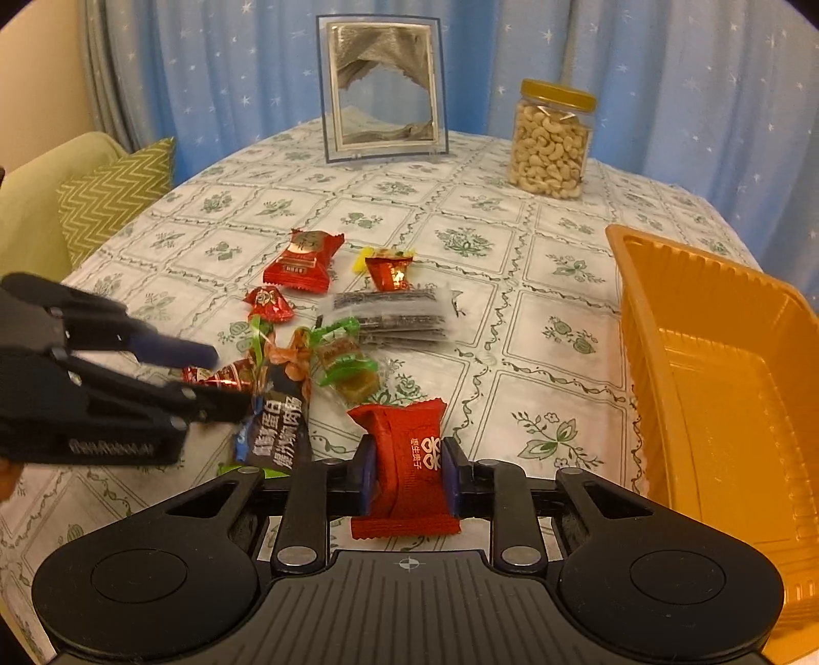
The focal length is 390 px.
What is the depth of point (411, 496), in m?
0.126
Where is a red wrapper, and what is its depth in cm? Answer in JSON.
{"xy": [302, 264], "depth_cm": 26.0}
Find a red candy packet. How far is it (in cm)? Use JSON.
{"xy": [408, 504], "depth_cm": 12.6}
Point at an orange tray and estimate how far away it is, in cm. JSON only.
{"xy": [720, 340], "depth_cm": 23.6}
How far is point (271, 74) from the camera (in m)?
0.698
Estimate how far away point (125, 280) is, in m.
0.291
